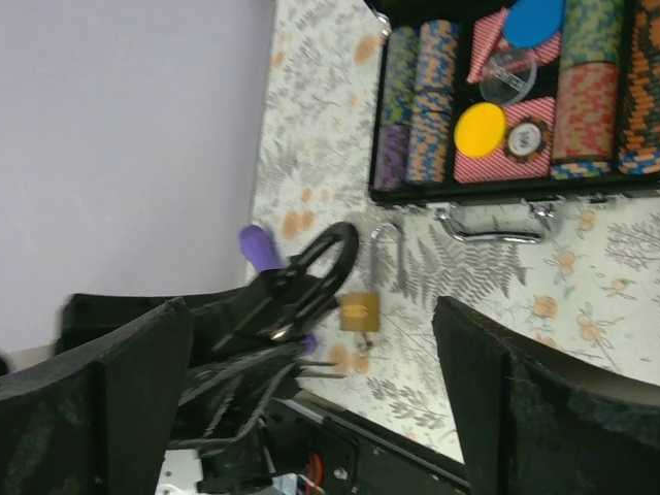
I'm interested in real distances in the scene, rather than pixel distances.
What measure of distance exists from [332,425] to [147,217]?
46.2 centimetres

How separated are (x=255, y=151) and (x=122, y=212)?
268mm

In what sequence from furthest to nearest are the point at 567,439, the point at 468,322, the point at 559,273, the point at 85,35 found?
the point at 85,35
the point at 559,273
the point at 468,322
the point at 567,439

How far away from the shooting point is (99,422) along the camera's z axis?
84 millimetres

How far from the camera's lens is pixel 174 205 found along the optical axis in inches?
30.71

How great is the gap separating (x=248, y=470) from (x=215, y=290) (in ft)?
1.33

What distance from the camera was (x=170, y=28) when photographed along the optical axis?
76.0 cm

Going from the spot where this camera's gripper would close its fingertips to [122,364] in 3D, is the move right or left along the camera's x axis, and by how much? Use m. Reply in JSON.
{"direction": "left", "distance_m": 0.039}

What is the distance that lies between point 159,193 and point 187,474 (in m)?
0.47

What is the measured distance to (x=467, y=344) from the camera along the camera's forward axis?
11.8cm

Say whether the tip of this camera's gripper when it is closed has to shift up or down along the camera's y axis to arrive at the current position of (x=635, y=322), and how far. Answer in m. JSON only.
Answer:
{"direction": "down", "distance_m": 0.034}

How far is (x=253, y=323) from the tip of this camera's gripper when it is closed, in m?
0.08

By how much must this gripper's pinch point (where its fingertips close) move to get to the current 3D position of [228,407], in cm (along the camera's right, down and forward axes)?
(-5.1, 7.0, 9.7)

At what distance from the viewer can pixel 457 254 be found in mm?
447

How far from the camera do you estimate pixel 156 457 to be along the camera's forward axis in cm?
11.3

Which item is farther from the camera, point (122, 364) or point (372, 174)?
point (372, 174)

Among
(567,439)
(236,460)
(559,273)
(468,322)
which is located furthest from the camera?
(236,460)

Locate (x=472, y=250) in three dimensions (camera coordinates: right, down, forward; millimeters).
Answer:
(137, 3, 435)

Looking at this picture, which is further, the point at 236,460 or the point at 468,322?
the point at 236,460

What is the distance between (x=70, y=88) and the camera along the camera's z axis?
2.182 ft

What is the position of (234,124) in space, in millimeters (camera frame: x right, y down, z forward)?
(-183, -235, 849)

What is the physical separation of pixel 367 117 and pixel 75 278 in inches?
19.97

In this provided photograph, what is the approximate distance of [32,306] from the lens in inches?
25.34

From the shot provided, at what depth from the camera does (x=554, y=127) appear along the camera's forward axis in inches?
13.87

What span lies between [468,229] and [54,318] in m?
0.61

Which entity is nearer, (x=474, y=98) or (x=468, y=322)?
(x=468, y=322)

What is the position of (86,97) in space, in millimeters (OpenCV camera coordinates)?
(-380, -234, 680)
